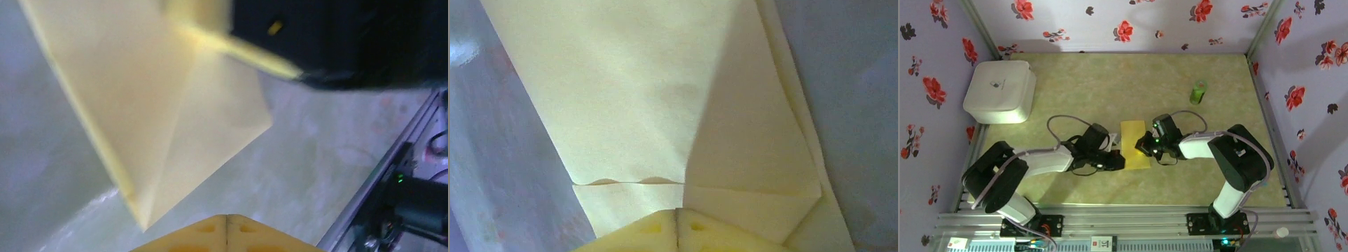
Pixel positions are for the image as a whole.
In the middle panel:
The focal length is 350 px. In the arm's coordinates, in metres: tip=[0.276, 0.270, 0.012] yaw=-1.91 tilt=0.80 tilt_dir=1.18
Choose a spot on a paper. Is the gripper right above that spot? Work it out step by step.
Paper: pixel (616, 27)
Spot straight below the gripper: (682, 221)
Error right in the image ≈ -0.020 m
Error up in the image ≈ 0.050 m
Image right, in the arm's axes = (cos(yaw), sin(yaw)) = (cos(-1.91), sin(-1.91)) = (-0.333, -0.943)
Image up, in the arm's axes = (-sin(yaw), cos(yaw)) = (0.943, -0.333)
Move = error right · image right + error up · image up = -0.020 · (-0.333, -0.943) + 0.050 · (0.943, -0.333) = (0.054, 0.002) m
New position = tip + move = (0.276, 0.270) + (0.054, 0.002) = (0.330, 0.272) m
Length of the move = √(0.054² + 0.002²) = 0.054 m
Lined up (within 0.02 m)? 0.054 ≥ 0.02, so no
